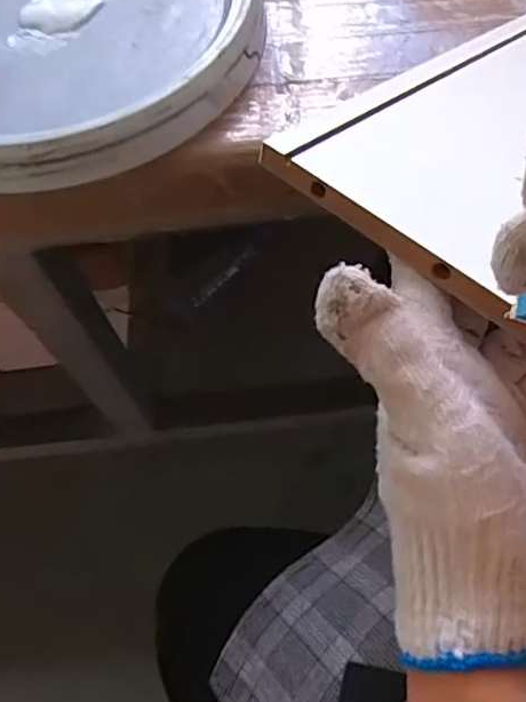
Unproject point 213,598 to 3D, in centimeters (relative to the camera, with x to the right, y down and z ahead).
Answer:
(-3.4, 17.3, 48.6)

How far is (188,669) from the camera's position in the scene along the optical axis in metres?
0.47

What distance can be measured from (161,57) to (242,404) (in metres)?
0.58

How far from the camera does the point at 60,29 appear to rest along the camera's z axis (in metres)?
0.44

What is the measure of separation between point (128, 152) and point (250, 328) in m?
0.84

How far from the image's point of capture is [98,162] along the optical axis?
39.0 centimetres

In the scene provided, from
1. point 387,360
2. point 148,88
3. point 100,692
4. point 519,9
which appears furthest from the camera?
point 100,692

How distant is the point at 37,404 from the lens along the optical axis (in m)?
1.32

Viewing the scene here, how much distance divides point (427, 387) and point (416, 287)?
60 mm

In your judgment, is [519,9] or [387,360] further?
[519,9]

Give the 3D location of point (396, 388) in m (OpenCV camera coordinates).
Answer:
(0.043, 0.011, 0.205)

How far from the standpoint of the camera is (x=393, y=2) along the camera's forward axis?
1.508 feet

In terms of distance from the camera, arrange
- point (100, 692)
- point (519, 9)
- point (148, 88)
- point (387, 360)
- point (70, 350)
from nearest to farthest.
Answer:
point (387, 360) < point (148, 88) < point (519, 9) < point (70, 350) < point (100, 692)

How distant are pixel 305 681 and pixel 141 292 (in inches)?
34.36

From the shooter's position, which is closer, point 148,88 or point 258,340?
point 148,88

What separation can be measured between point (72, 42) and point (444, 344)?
1.148 ft

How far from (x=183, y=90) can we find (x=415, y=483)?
0.29 metres

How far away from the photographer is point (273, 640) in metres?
0.41

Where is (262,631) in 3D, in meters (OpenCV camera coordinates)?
(0.001, 0.170, 0.421)

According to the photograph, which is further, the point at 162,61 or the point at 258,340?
the point at 258,340

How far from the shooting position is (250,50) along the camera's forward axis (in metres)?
0.42

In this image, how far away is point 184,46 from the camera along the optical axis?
0.41m

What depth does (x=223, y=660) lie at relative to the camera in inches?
16.76
